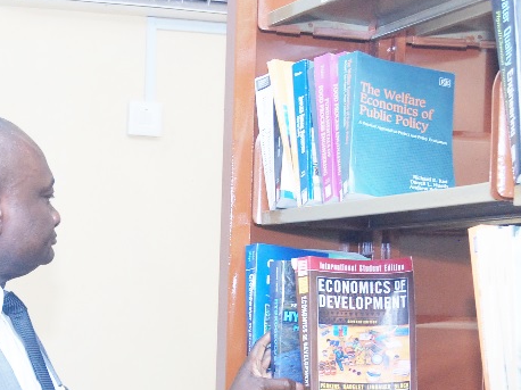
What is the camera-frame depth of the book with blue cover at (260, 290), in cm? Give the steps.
Edges: (246, 350), (365, 258)
Real size parallel to the image plane ≈ 28.9 cm
Size in pixels = √((365 - 246)² + (350 - 258)²) = 150 px
Focal length ≈ 1010 px
Distance from the camera = focal length · real size / size in pixels = 1010 · 28.9 / 150 = 194.6 cm
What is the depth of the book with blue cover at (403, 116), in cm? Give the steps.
Edges: (359, 52), (359, 197)
Real size parallel to the image plane ≈ 25.3 cm
Size in pixels = 197 - 52 = 145 px
Distance from the camera = focal length · real size / size in pixels = 1010 · 25.3 / 145 = 176.2 cm
